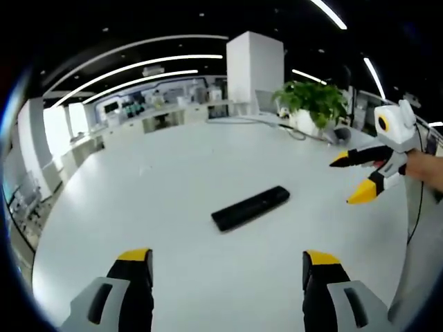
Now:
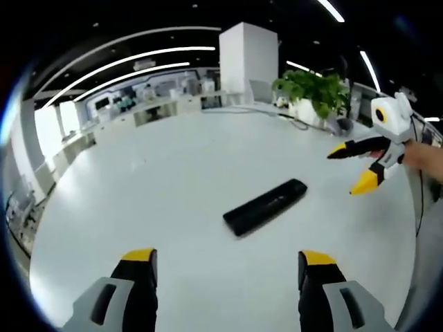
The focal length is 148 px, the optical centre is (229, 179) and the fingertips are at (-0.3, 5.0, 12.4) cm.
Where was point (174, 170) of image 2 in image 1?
[176, 176]
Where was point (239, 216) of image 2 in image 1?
[225, 216]
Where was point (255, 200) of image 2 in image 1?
[242, 202]
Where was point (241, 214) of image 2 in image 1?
[226, 215]
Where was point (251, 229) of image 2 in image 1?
[233, 228]
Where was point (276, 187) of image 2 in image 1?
[263, 192]
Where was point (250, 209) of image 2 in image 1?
[235, 211]
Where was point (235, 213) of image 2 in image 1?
[222, 213]
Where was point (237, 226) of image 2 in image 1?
[222, 224]
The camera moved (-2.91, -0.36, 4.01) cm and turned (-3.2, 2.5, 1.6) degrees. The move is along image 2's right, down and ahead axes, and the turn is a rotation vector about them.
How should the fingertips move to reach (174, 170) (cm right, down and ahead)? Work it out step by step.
In image 1: (176, 176)
Lens distortion: small
With the camera's turn undone = (176, 176) rotated by (3.2, -2.5, -1.6) degrees = (168, 169)
Parallax in x = 168 - 174 = -6 px, too small to triangulate
Depth by eye ≈ 30.8 cm
Right of the camera ≈ -12.0 cm
Down from the camera ≈ -1.9 cm
Offset = (right, down, depth) - fingertips = (-12.0, -1.9, 30.8) - (-0.3, 5.0, 12.4) = (-11.7, -6.9, 18.4) cm
Between the fingers? no
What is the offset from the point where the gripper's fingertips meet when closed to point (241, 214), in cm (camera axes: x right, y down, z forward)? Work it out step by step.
In image 1: (226, 215)
Lens distortion: small
With the camera's turn undone = (226, 215) rotated by (3.2, -2.5, -1.6) degrees = (220, 207)
Parallax in x = 220 - 241 = -21 px
Pixels from centre = 220 - 229 = -9 px
Depth = (focal length × move right - pixels from centre × move ahead) / parallax = (148 × (-2.91) - (-9) × 4.01) / (-21) = (-430.68 - (-36.09)) / (-21) = -394.59 / (-21) = 18.8 cm
Right of the camera ≈ 1.5 cm
Down from the camera ≈ 4.6 cm
Offset = (right, down, depth) - fingertips = (1.5, 4.6, 18.8) - (-0.3, 5.0, 12.4) = (1.8, -0.4, 6.4) cm
Between the fingers? no
